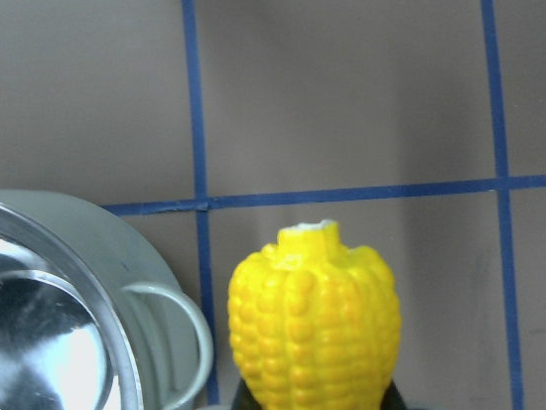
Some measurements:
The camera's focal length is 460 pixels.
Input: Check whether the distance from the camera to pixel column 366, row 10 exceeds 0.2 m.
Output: Yep.
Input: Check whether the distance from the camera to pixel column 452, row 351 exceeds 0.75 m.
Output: Nope.
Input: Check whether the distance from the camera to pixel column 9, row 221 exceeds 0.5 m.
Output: Nope.
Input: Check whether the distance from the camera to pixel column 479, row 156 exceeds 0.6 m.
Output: Nope.
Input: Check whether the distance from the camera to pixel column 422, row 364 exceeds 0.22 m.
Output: Yep.
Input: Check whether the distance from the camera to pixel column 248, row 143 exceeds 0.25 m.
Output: Yep.
